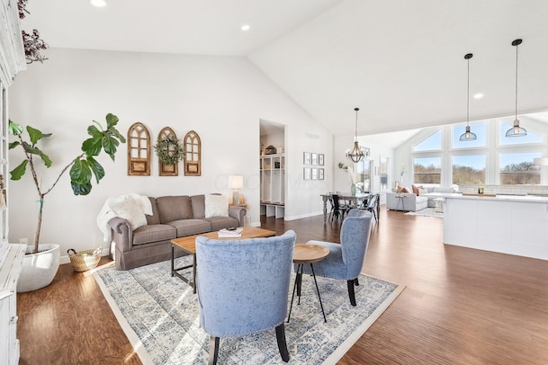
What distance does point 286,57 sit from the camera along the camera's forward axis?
5684 mm

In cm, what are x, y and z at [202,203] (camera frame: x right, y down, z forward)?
(-139, 41, 488)

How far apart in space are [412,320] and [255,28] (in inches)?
183

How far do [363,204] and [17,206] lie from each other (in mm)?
7145

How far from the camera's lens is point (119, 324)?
7.19 feet

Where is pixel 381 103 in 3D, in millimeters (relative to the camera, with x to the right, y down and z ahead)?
(2854, -2086, 6660)

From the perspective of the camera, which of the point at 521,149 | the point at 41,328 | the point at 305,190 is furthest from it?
the point at 521,149

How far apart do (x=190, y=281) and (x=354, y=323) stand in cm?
186

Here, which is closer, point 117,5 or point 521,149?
point 117,5

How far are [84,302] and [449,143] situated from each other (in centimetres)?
1332

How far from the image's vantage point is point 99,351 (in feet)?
6.05

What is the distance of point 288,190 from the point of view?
287 inches

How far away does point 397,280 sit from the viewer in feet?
10.4

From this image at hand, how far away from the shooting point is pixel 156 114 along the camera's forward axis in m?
4.58

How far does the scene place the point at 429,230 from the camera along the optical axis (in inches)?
237

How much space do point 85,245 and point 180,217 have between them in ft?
4.73

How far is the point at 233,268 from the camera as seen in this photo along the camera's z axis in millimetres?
1548

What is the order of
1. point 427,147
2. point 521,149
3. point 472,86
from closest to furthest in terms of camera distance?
point 472,86, point 521,149, point 427,147

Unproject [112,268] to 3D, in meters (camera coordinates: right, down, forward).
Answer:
(-2.24, 1.19, 3.45)

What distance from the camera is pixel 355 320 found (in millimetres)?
2261

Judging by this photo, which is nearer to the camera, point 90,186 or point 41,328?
point 41,328

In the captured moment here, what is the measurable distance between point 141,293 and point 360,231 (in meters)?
2.42

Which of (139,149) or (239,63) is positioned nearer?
(139,149)
